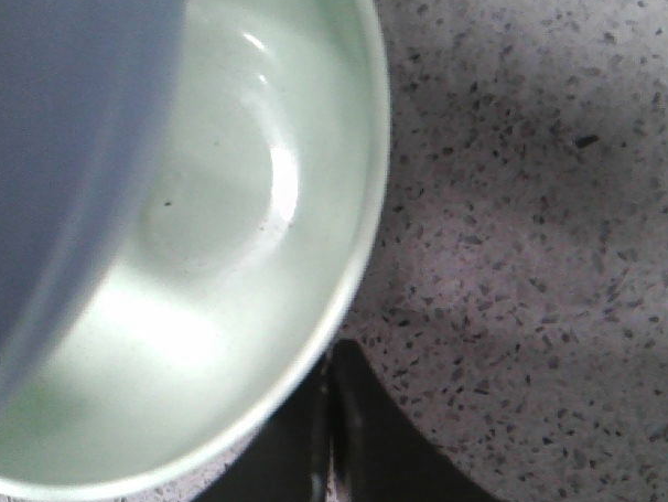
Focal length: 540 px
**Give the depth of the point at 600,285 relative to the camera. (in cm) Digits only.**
13.0

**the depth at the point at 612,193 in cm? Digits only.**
13.0

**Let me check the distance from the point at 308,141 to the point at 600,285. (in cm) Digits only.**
7.8

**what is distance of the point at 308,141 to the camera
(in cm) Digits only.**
13.5

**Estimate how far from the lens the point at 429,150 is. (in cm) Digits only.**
13.9

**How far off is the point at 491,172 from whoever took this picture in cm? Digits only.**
13.6

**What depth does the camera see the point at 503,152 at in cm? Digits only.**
13.5

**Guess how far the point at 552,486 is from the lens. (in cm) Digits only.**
13.2

